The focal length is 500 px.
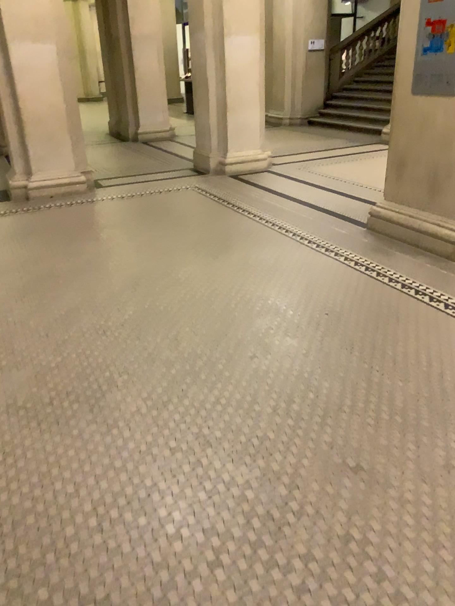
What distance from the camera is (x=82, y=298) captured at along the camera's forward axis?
3.52 m

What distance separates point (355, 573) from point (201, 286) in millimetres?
2338

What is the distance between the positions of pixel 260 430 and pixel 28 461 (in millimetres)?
975

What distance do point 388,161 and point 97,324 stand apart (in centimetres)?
280

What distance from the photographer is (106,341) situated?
296 centimetres

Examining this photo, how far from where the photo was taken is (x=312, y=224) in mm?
4871

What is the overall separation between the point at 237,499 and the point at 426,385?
1.16 m

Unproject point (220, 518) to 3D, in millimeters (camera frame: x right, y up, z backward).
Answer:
(-22, -784, -1780)

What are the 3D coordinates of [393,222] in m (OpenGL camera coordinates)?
(1.47, 0.65, -4.44)

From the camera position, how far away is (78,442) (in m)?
2.17

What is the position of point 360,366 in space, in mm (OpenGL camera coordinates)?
(700, -369, -2639)

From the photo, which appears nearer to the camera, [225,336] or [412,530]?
[412,530]

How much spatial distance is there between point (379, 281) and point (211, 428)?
1.98 metres

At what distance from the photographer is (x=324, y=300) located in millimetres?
3385

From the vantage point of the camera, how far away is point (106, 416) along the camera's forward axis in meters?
2.32

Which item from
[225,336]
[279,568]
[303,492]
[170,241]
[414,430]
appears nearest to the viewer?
[279,568]

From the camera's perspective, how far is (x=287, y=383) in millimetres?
2521

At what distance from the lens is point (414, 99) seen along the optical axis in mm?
3904

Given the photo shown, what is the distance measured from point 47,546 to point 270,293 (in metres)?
2.19

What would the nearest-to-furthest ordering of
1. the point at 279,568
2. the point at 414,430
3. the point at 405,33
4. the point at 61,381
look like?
the point at 279,568 < the point at 414,430 < the point at 61,381 < the point at 405,33

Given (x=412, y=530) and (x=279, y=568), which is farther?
(x=412, y=530)

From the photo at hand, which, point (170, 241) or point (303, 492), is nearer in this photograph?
point (303, 492)

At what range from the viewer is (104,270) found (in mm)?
3996
